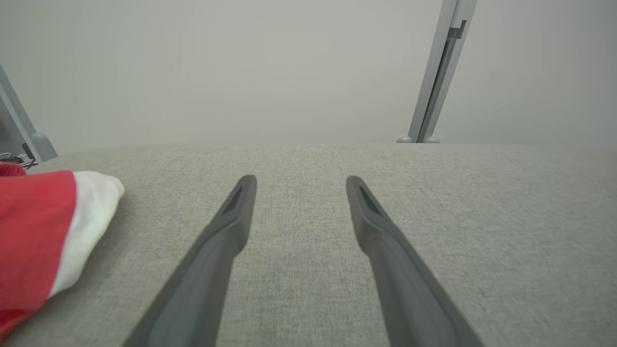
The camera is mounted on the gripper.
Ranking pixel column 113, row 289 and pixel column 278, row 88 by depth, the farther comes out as pixel column 278, row 88.
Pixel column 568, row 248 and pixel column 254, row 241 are two hundred five millimetres apart.
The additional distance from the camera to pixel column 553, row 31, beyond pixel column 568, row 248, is three hundred twenty millimetres.
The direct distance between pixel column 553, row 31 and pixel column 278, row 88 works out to six hundred millimetres.
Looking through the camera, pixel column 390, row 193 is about one hundred ninety-six millimetres away.
